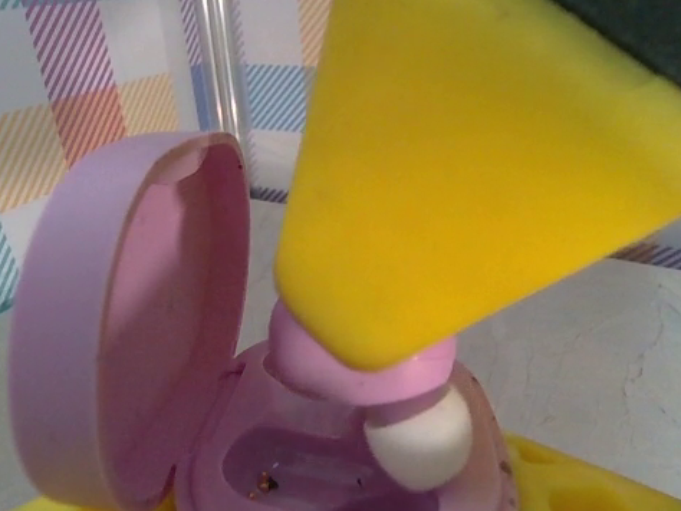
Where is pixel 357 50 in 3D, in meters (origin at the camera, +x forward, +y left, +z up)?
(0.042, -0.001, 0.015)

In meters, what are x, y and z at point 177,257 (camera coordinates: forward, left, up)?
(0.080, 0.023, 0.000)

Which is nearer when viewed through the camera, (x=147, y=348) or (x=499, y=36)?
(x=499, y=36)

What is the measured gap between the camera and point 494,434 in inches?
2.72

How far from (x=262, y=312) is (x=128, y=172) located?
45.9 cm

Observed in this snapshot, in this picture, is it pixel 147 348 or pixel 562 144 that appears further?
pixel 147 348

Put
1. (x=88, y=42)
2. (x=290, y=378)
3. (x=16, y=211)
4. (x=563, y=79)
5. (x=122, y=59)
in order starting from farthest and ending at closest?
(x=122, y=59)
(x=88, y=42)
(x=16, y=211)
(x=290, y=378)
(x=563, y=79)

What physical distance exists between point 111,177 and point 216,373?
44 millimetres

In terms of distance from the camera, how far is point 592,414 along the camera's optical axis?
0.376m

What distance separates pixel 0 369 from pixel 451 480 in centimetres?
48.7

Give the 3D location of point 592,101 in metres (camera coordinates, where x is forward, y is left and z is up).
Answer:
(0.035, -0.016, 0.010)

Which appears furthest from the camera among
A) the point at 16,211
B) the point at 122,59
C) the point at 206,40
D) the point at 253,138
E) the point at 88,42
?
the point at 253,138

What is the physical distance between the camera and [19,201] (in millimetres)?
555

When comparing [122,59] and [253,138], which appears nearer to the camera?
[122,59]

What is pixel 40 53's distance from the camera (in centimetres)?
55.1

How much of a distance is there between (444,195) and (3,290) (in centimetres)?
61.3

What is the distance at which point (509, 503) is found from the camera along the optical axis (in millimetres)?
60

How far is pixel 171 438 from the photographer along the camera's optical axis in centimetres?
6.8

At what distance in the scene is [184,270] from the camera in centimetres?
8.3

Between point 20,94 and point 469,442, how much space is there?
0.601 meters

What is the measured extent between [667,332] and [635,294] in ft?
0.192

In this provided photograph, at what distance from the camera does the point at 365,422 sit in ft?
0.203

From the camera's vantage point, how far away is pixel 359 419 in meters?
0.063
